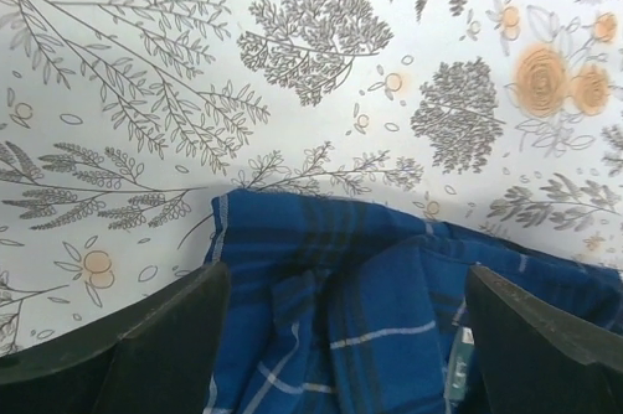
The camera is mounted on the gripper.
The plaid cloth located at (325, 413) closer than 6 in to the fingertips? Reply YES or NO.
YES

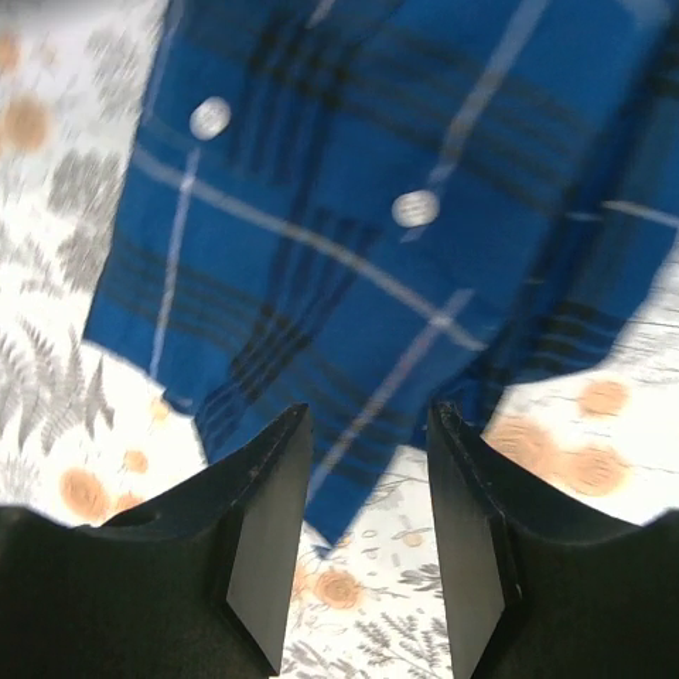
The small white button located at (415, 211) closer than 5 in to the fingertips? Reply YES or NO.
YES

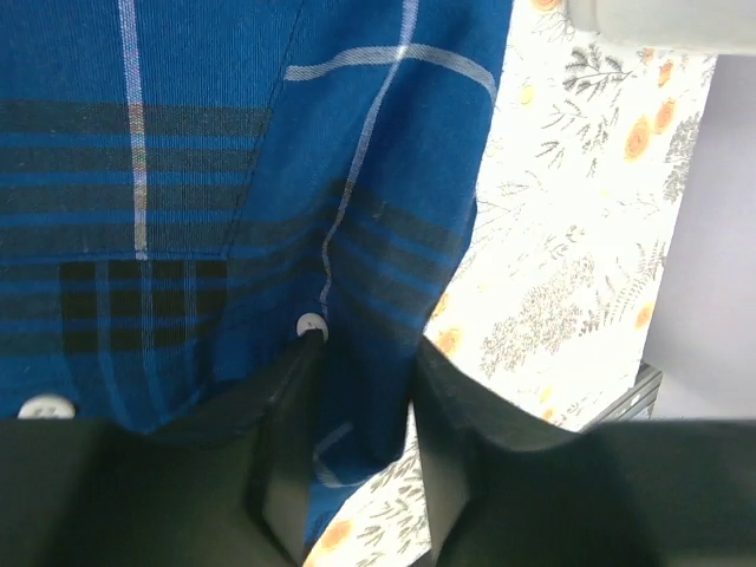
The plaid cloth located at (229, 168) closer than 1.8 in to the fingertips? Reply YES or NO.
NO

